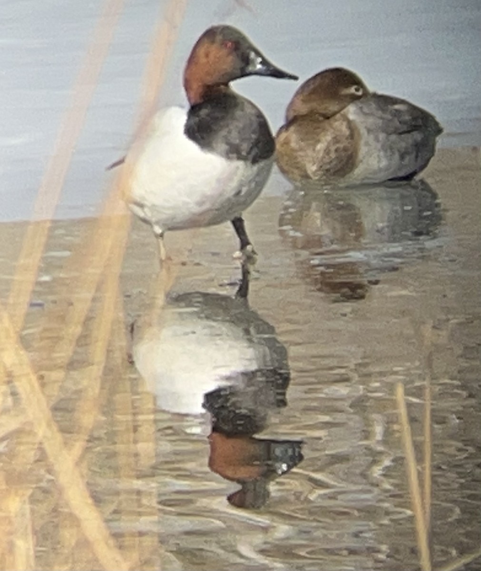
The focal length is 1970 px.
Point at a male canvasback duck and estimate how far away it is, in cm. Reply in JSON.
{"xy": [205, 143], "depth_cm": 286.0}
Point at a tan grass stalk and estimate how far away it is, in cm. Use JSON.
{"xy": [427, 423], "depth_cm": 254.0}
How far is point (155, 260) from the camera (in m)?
2.884
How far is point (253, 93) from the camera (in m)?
2.939
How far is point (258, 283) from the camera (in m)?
2.862
